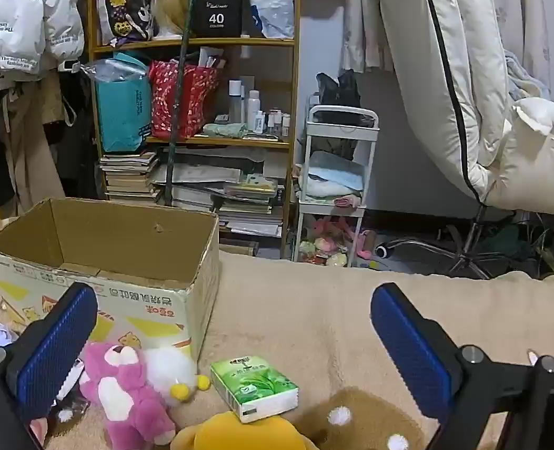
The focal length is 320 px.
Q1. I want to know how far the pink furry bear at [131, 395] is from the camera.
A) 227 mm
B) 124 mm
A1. A) 227 mm

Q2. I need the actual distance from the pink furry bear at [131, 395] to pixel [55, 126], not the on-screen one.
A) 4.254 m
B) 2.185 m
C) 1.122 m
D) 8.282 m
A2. C) 1.122 m

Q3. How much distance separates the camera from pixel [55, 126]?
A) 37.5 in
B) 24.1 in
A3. A) 37.5 in

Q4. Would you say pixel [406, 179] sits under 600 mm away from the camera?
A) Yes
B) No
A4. B) No

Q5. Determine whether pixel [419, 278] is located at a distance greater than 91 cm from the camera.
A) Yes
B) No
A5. B) No

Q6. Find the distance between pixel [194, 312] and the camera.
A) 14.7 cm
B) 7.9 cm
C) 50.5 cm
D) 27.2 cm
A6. D) 27.2 cm

